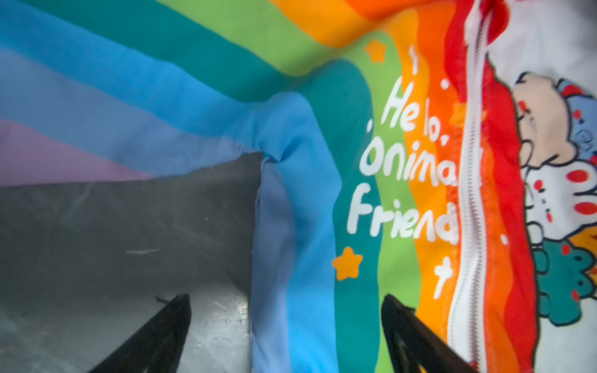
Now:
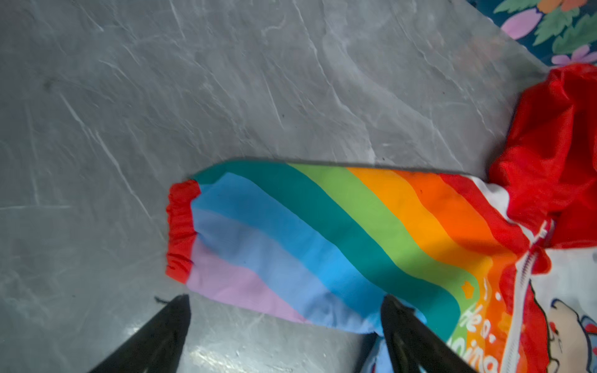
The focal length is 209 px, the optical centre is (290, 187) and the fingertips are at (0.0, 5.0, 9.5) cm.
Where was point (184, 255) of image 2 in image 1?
out of view
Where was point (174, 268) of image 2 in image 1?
out of view
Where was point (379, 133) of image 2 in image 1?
out of view
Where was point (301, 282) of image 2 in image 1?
[125, 123]
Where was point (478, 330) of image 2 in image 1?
[418, 128]
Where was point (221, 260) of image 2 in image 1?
out of view
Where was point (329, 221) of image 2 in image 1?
[157, 32]
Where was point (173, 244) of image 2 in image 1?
out of view
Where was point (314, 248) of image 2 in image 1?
[133, 72]
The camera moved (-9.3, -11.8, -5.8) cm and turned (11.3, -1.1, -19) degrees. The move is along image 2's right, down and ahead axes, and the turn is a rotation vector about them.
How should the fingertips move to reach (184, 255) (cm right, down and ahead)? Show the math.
Match in image 1: out of view, so can't triangulate
Depth by eye ≈ 16.6 cm
Right of the camera ≈ -8.4 cm
Down from the camera ≈ 5.1 cm
From the fingertips = (right, down, depth) - fingertips = (-8.4, 5.1, 16.6) - (0.0, 5.0, 9.5) = (-8.4, 0.1, 7.1) cm
If I closed now, would that point be between the fingertips? no
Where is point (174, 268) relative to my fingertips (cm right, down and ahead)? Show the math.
Match in image 1: out of view, so can't triangulate
Depth by eye ≈ 16.3 cm
Right of the camera ≈ -9.0 cm
Down from the camera ≈ 5.9 cm
From the fingertips = (right, down, depth) - fingertips = (-9.0, 5.9, 16.3) - (0.0, 5.0, 9.5) = (-9.0, 0.9, 6.8) cm
If I closed now, would that point be between the fingertips? no
